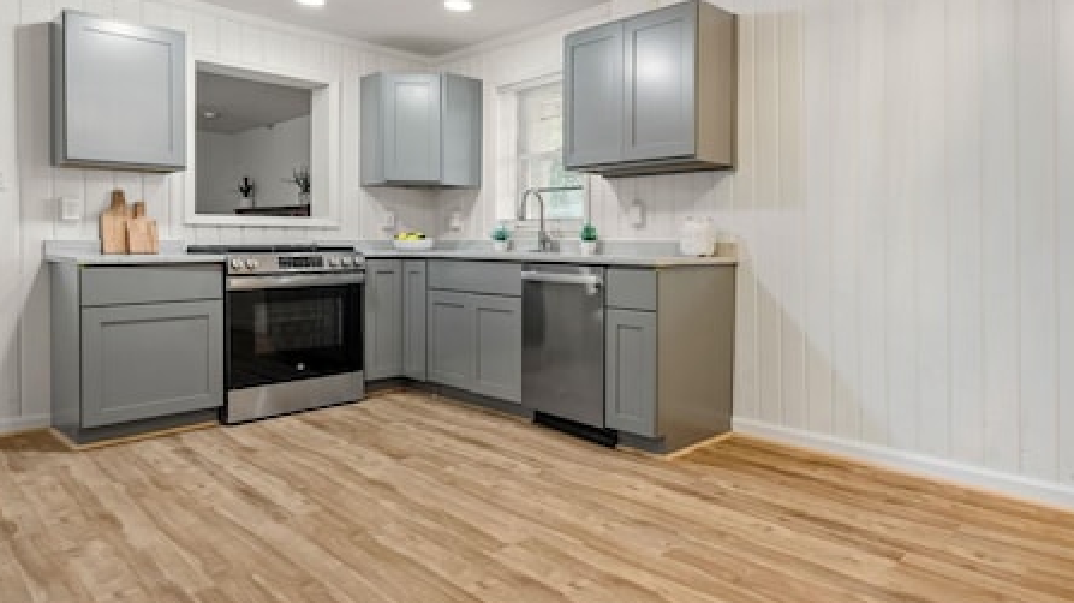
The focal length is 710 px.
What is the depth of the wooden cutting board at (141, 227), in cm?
381.1
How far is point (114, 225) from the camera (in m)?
3.75
